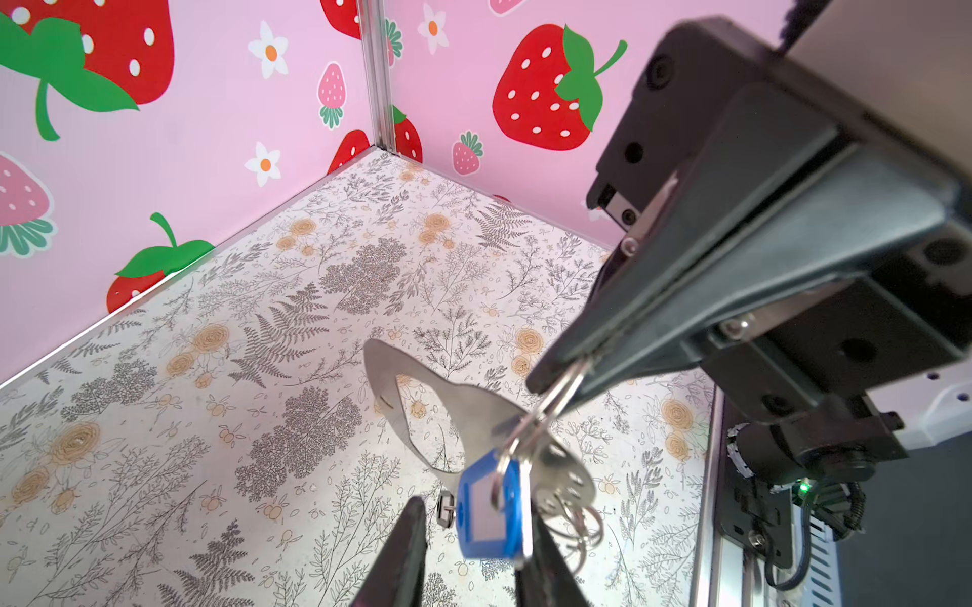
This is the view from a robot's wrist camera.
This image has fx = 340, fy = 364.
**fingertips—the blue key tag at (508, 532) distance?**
The fingertips are 25 millimetres from the blue key tag at (508, 532).

